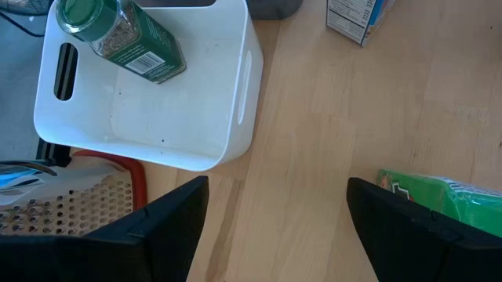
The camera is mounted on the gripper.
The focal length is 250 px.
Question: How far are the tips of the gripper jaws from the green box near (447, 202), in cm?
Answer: 7.4

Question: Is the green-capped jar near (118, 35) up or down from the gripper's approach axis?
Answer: up

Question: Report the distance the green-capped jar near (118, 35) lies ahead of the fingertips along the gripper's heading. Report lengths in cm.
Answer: 11.8

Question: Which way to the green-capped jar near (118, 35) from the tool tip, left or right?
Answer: left

